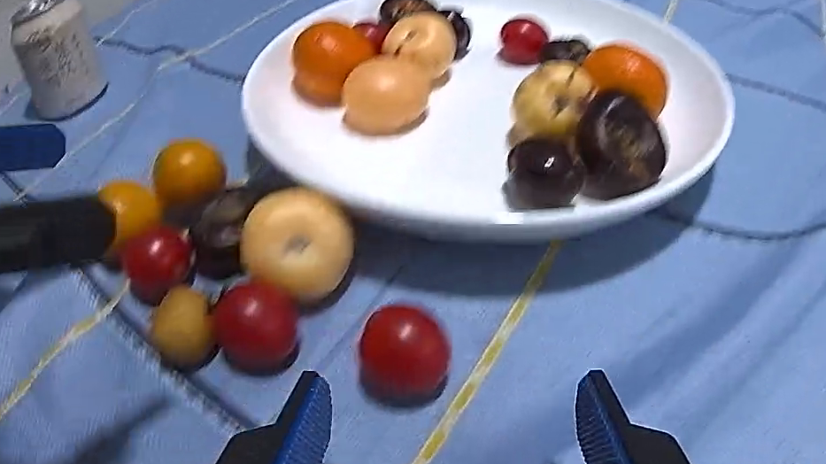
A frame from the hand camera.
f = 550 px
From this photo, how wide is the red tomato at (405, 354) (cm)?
roughly 2.9 centimeters
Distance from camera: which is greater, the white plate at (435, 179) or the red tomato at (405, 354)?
the white plate
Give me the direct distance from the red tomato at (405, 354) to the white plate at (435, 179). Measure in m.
roughly 0.104 meters
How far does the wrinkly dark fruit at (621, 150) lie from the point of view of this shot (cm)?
roughly 22.1 centimeters
